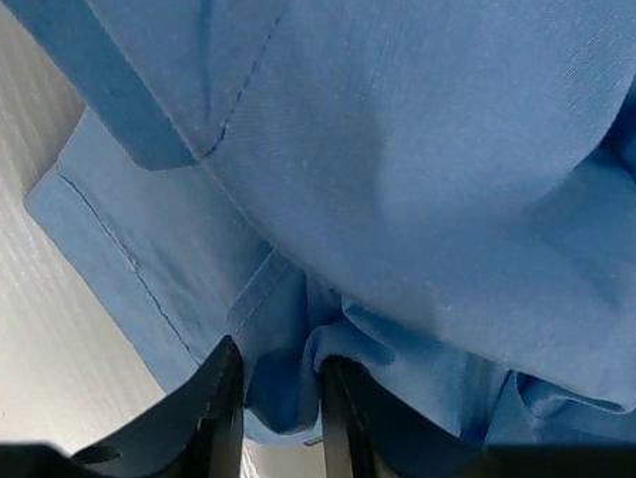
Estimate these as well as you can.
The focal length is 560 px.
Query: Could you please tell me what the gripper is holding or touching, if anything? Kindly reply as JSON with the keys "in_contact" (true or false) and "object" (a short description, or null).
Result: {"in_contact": true, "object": "blue fabric with stitched seams"}
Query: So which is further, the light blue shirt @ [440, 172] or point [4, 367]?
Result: point [4, 367]
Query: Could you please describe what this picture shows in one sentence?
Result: The picture shows a black gripper pinching a fold of blue fabric with stitched seams, which lies loosely on a pale surface.
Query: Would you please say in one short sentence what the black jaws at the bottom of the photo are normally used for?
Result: They are normally used for grasping and holding objects.
